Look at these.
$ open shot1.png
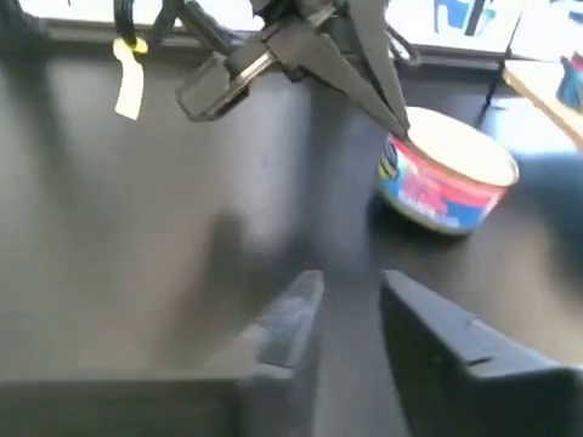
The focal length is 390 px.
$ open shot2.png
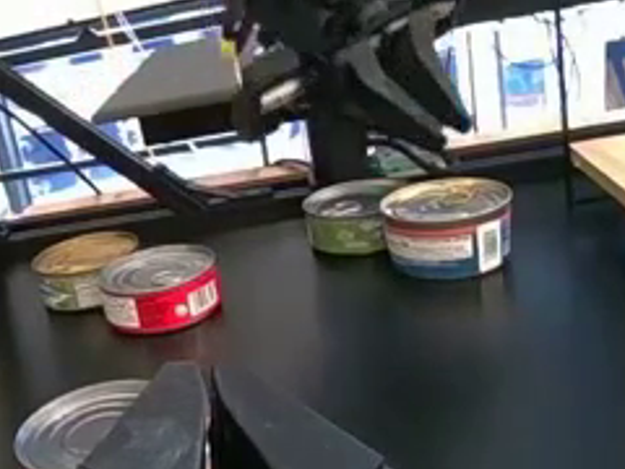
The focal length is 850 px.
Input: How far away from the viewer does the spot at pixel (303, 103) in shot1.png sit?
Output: approximately 38.3 centimetres
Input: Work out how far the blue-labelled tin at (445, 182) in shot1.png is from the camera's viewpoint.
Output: approximately 22.0 centimetres
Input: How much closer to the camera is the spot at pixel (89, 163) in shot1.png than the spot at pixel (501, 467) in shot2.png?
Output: 10.7 centimetres
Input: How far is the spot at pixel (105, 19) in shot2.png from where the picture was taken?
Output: approximately 251.9 centimetres
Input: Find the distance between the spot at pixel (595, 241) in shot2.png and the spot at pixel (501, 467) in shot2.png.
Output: approximately 26.8 centimetres
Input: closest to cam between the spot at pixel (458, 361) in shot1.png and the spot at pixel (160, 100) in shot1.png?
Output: the spot at pixel (458, 361) in shot1.png
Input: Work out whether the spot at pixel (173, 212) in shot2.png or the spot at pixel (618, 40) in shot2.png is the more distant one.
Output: the spot at pixel (618, 40) in shot2.png
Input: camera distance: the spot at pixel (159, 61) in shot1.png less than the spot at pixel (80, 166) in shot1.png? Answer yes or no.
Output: no
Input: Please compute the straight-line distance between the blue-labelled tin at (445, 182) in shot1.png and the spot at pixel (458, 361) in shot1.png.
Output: approximately 17.7 centimetres
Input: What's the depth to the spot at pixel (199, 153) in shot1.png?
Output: approximately 30.5 centimetres
